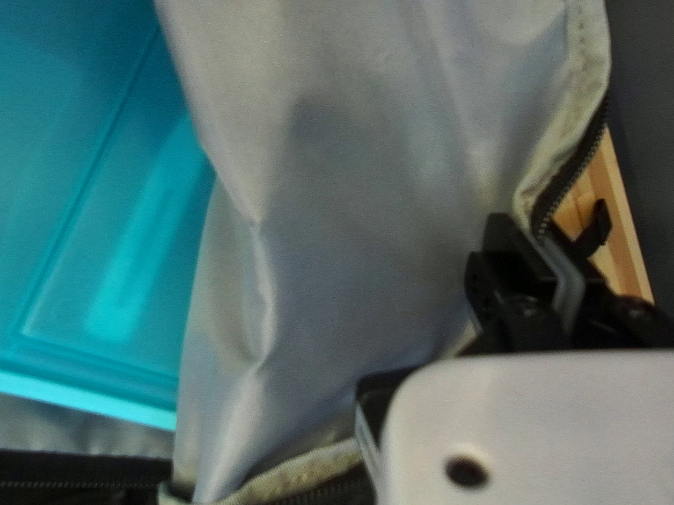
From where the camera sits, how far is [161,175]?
168 millimetres

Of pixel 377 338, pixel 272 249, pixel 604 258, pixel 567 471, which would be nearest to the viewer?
pixel 567 471

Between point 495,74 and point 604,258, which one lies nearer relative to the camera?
point 495,74

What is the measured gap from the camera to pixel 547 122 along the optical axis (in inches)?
6.19

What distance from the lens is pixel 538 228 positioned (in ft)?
0.47

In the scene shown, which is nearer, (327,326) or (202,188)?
(327,326)

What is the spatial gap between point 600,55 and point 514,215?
5.5 centimetres

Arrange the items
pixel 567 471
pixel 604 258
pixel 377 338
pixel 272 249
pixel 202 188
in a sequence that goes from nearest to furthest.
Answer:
pixel 567 471 < pixel 272 249 < pixel 377 338 < pixel 202 188 < pixel 604 258

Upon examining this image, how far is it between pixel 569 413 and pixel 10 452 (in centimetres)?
18.0

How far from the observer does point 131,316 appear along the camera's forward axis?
0.16 metres

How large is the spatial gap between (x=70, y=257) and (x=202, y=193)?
0.05 meters

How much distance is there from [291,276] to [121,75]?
0.10 metres

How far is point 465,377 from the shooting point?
0.255ft

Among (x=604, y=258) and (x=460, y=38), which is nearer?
(x=460, y=38)

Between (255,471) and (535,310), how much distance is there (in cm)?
8.7

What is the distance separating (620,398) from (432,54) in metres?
0.11

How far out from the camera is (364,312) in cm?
13.9

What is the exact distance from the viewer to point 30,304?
150mm

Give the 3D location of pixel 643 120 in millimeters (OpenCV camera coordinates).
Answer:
(357, -154, 580)

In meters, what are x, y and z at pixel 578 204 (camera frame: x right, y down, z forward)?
(0.201, -0.040, 0.416)

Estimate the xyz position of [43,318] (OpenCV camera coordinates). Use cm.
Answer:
(-9.1, 2.0, 15.1)

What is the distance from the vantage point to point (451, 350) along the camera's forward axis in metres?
0.16

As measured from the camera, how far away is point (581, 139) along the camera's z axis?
0.497 ft
